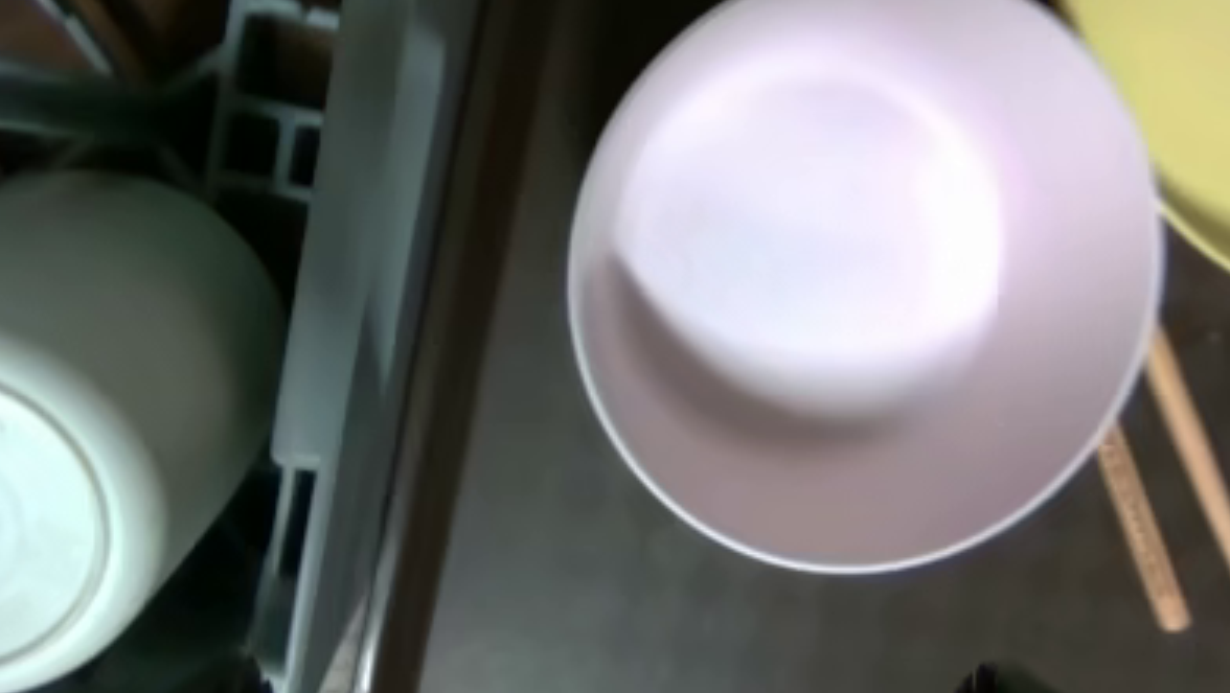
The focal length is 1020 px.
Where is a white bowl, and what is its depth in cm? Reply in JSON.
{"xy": [864, 246], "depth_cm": 24.3}
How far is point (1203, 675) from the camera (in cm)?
27.5
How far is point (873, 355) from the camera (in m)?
0.24
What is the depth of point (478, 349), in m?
0.24
